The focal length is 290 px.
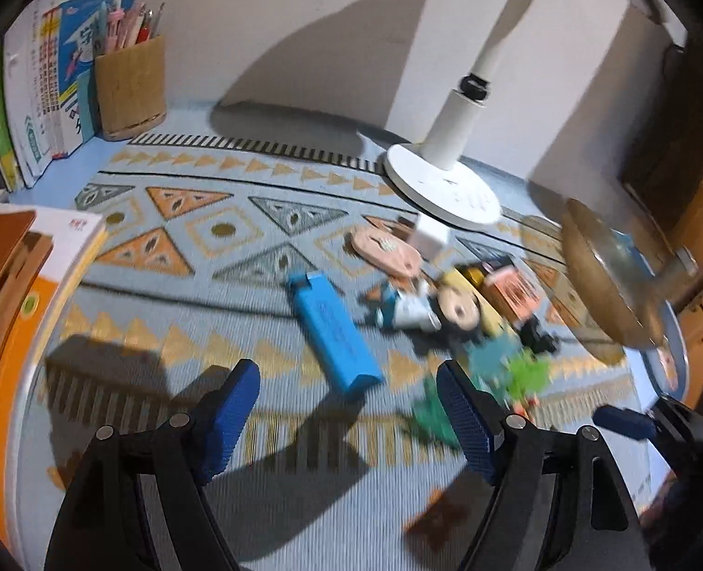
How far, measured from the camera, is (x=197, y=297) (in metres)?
0.155

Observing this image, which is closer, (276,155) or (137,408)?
(137,408)

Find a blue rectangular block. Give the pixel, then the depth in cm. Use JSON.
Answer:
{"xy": [333, 333], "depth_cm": 15.6}

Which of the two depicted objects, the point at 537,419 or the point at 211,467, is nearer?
the point at 211,467

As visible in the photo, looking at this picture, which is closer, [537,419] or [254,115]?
[537,419]

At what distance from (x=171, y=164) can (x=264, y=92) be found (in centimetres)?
17.5

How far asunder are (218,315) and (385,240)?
13.4 centimetres

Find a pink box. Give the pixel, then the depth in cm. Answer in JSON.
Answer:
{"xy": [511, 287], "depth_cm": 22.1}

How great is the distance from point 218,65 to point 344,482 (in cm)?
44.8

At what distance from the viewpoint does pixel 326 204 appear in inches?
9.46

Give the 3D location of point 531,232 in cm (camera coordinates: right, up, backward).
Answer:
(26.4, 7.8, -35.0)

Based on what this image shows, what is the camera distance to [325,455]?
4.94 inches

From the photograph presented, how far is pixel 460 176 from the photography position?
0.330 metres

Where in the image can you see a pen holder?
(129, 88)

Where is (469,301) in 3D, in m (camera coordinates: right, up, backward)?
(0.074, -0.010, -0.167)

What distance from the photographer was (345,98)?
32.2cm

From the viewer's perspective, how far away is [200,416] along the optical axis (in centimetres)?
7.3

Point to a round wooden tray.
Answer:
(599, 275)

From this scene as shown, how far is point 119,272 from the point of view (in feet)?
0.473

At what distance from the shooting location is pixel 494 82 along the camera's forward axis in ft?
0.930

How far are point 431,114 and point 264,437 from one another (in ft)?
1.361
